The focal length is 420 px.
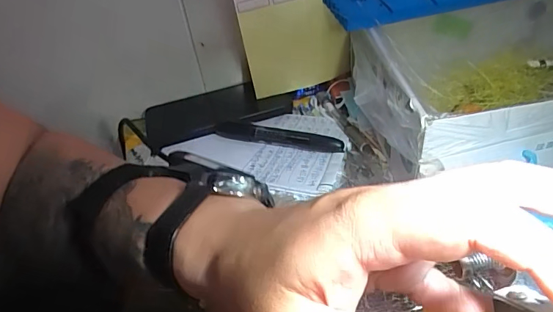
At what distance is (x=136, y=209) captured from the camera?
0.24 metres

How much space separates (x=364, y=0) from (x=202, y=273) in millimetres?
289

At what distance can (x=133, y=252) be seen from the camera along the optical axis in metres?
0.23

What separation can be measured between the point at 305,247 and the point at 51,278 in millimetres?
224

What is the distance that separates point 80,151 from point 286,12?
21.9 centimetres

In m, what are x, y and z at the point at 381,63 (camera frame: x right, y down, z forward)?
(0.089, -0.078, 0.342)

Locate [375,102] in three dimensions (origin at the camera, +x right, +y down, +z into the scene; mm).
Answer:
(85, -45, 342)

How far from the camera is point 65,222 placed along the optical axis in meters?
0.28

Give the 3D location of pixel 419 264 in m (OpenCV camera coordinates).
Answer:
(0.067, 0.050, 0.190)

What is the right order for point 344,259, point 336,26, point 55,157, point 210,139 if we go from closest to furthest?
point 344,259, point 55,157, point 336,26, point 210,139

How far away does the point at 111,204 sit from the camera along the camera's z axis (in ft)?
0.84

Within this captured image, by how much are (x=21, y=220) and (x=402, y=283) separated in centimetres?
24.6

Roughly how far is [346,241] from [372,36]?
273 mm

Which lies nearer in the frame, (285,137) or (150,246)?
(150,246)

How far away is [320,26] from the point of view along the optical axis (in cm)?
41.7

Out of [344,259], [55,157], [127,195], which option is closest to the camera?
[344,259]

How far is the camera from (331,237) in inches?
6.02

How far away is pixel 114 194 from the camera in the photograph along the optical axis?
0.861 feet

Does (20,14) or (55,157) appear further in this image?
(20,14)

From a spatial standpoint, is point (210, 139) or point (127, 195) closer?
point (127, 195)

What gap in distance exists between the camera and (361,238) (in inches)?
5.84

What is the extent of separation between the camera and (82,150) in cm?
32.2

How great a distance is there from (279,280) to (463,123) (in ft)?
0.62
